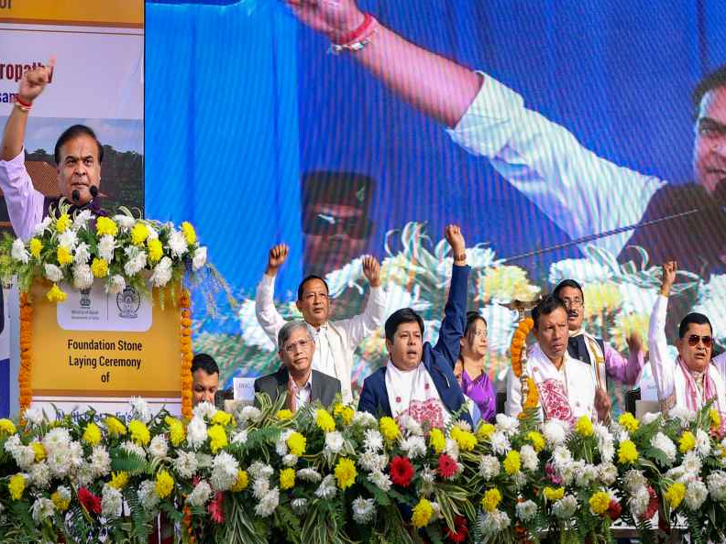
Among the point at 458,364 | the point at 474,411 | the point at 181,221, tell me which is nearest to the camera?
the point at 474,411

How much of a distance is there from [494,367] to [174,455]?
701 cm

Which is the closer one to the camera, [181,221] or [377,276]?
[377,276]

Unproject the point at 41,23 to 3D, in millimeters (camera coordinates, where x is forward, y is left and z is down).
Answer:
(13089, 1781, -1380)

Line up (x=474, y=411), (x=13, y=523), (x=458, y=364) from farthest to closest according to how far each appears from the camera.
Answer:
(x=458, y=364) > (x=474, y=411) > (x=13, y=523)

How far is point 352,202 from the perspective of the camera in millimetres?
13563

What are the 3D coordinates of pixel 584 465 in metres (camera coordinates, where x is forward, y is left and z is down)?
(7.00, -0.66, 0.58)

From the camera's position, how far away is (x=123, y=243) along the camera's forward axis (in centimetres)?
744

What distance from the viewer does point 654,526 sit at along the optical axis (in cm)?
753

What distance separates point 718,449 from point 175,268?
1808 millimetres

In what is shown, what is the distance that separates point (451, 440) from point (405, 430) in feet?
0.55

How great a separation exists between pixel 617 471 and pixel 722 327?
7.05 metres

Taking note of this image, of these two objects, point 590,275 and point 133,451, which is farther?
point 590,275

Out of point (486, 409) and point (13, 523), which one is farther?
point (486, 409)

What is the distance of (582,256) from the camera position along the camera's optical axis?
13.9 meters

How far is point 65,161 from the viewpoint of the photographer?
42.9 feet

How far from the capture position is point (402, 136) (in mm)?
13647

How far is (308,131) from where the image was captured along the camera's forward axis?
13479 millimetres

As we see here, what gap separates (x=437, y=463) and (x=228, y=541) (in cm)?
70

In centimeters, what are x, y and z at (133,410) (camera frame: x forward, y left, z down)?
(697, 68, 41)

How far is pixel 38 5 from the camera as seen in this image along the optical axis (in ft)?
42.9

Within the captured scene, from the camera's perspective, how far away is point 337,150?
44.4 ft

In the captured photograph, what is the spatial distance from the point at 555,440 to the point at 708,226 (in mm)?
7232
